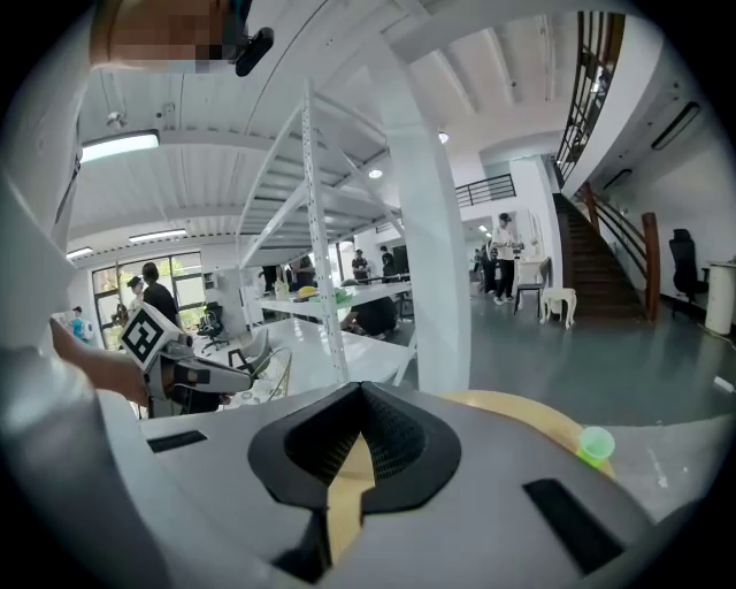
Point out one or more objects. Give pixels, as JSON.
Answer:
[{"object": "cup", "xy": [596, 445]}]

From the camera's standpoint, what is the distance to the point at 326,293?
0.536 meters

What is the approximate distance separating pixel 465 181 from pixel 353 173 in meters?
6.090

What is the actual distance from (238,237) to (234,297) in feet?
8.931

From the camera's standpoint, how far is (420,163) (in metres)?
0.670

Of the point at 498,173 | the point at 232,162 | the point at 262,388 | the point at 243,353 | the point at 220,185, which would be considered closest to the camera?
the point at 262,388

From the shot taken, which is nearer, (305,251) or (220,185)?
(305,251)

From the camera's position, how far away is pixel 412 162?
696mm

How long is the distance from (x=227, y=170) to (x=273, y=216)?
4.564 ft

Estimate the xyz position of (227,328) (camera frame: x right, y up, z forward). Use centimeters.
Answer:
(-346.4, -81.6, 359.3)

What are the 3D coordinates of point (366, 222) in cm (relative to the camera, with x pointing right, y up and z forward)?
(-0.4, 49.5, 112.4)

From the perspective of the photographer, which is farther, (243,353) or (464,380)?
(243,353)

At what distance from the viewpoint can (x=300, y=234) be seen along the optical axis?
1.104 m

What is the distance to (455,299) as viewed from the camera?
27.18 inches

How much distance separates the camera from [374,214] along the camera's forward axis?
3.255ft

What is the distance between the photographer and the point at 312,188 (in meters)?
0.497

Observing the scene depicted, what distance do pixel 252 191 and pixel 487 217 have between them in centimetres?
601.5

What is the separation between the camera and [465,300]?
2.533 ft
